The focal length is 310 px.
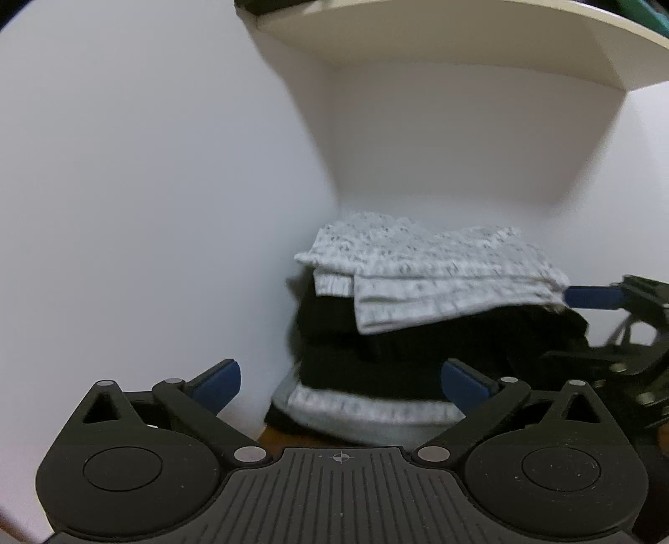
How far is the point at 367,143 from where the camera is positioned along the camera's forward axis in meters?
0.496

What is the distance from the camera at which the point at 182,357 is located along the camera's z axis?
8.06 inches

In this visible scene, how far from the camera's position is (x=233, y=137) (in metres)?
0.241

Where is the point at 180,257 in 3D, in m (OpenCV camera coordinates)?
(-0.116, -0.019, 0.201)

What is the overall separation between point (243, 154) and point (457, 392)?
254 mm

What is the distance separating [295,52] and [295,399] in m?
0.419

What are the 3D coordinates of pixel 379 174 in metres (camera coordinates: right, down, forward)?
(0.060, -0.188, 0.511)

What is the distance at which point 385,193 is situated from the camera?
52.0 cm

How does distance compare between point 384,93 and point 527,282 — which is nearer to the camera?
point 527,282

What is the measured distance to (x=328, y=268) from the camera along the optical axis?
315mm

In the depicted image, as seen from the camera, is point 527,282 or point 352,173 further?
point 352,173

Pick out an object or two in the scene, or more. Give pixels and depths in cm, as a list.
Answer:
- white shelf (460,47): 32.3 cm
- white patterned folded garment (422,268): 28.2 cm

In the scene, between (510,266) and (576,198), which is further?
(576,198)

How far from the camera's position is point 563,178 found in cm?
40.6

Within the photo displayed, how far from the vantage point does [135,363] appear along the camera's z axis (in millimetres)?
163

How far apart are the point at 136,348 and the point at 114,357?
1.8 cm

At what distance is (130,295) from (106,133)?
10.1 centimetres

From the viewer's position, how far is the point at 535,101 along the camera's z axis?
37.2cm
